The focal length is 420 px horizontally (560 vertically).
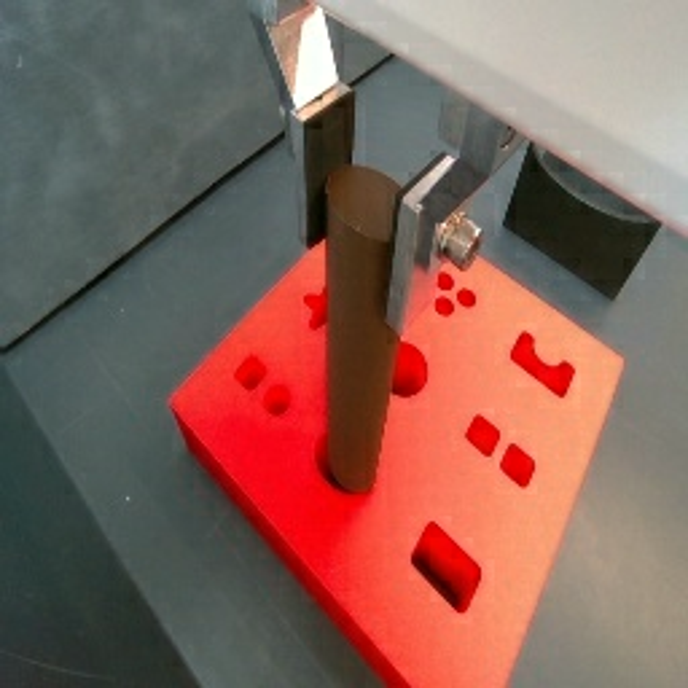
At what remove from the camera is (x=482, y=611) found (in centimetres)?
22.3

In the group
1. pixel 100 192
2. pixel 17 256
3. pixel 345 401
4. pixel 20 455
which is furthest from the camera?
pixel 100 192

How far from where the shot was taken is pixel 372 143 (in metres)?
0.497

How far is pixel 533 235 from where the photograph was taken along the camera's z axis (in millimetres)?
422

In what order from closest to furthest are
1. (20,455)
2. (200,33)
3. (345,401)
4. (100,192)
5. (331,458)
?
(345,401)
(331,458)
(20,455)
(100,192)
(200,33)

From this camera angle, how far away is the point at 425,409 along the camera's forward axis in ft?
0.912

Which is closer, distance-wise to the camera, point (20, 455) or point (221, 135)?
point (20, 455)

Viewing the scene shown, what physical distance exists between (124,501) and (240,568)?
3.61 inches

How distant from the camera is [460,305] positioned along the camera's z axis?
32.0 centimetres

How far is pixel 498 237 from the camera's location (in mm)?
431

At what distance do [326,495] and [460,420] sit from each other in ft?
0.314

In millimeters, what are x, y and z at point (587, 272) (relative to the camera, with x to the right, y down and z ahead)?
(241, -53, 400)

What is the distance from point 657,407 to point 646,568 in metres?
0.109

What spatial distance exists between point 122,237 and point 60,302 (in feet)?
0.225

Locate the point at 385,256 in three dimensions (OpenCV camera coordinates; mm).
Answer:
(16, -22, 138)

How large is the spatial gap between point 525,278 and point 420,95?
0.256m

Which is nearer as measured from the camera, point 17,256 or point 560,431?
point 560,431

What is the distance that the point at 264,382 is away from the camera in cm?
28.4

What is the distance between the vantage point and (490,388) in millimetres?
287

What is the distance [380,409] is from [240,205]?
301 mm

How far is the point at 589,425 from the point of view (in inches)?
10.88

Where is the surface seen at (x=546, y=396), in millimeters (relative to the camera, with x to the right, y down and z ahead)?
(144, 25, 286)
